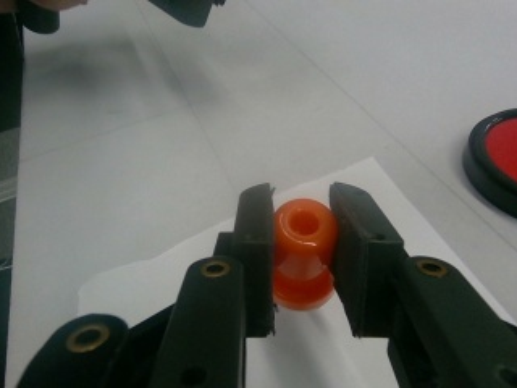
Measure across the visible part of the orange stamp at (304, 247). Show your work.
Physical span ≈ 2.8 cm
Edges: (303, 309), (306, 200)
Span in pixels = √((306 - 303)² + (309 - 200)²) = 109 px
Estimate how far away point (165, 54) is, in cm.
27.5
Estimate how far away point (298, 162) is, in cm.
18.7
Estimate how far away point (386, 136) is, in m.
0.19
